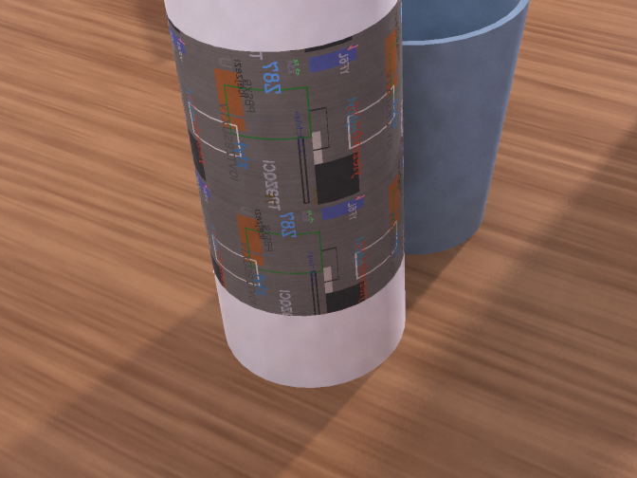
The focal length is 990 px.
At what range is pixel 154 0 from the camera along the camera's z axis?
647 mm

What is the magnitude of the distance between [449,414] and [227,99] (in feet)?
0.493

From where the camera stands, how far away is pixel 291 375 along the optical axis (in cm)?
38.6

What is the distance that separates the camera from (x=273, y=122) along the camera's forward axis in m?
0.308

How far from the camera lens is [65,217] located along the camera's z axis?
481 mm

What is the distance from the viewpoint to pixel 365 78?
1.012 ft

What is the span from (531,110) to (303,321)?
0.721 feet

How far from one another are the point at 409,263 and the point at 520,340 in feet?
0.212

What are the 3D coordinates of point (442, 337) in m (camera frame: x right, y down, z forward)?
(0.050, 0.040, 0.405)

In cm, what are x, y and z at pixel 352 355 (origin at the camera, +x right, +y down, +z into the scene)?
(1.3, 4.5, 38.2)

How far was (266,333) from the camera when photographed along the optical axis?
1.229 ft

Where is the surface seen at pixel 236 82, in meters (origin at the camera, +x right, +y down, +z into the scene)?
(-0.025, -0.047, 0.302)

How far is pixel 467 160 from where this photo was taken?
1.342 feet

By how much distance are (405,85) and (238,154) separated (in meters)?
0.085

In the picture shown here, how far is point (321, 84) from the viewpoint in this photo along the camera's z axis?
0.988 ft

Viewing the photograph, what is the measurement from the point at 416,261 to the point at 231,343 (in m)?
0.094

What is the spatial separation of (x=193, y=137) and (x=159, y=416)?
11.5cm

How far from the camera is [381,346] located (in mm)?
391
